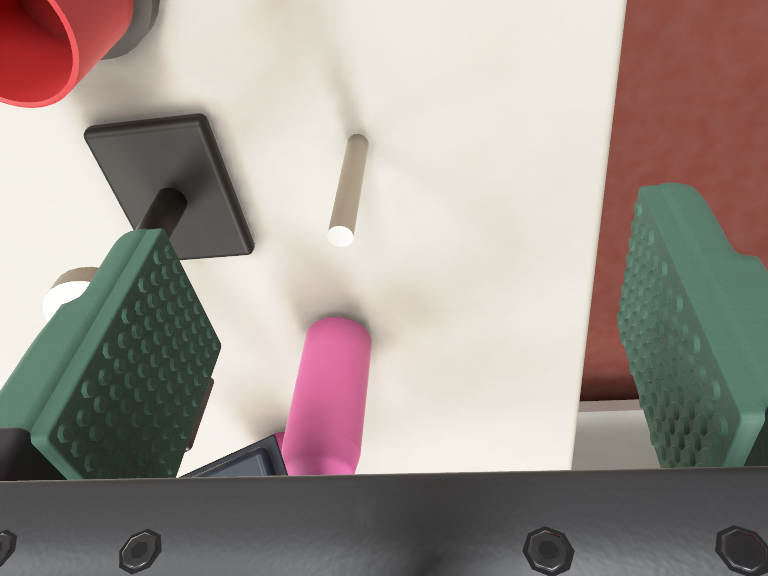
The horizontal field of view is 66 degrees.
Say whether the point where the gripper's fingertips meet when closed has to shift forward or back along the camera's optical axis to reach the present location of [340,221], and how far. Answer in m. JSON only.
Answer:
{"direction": "forward", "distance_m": 0.318}

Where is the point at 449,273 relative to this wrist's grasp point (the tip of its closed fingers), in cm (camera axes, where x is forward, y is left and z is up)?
(52.5, -6.9, 1.4)

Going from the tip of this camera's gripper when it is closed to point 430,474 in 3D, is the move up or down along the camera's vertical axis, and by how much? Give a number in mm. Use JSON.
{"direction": "down", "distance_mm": 23}

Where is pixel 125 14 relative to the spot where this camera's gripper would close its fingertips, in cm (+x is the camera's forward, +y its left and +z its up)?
(31.5, 19.7, 20.2)

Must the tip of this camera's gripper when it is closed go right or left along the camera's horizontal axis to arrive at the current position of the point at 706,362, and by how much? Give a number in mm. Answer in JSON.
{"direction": "right", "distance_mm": 42}

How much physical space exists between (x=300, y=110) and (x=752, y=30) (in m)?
1.111

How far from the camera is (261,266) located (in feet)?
2.189

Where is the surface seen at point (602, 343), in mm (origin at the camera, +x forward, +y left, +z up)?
(1849, -677, -172)

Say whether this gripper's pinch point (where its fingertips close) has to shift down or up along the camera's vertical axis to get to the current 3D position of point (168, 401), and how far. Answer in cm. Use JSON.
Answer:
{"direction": "down", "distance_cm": 2.6}

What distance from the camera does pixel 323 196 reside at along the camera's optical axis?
59.8 centimetres

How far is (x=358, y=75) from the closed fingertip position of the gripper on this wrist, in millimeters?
420

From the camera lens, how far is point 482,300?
0.681 metres

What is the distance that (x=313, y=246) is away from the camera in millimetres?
643

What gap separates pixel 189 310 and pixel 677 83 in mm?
1404

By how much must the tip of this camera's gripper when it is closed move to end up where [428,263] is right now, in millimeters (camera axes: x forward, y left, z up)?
(517, -45, 24)

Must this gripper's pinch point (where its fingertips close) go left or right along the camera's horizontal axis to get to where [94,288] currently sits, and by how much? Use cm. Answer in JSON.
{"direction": "left", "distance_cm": 5.8}

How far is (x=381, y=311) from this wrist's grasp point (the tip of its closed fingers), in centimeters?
57.4

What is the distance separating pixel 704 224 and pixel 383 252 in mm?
546

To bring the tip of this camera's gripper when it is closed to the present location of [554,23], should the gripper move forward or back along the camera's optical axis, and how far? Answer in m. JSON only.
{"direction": "forward", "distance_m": 0.340}

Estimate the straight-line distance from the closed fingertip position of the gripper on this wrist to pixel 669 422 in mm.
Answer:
60
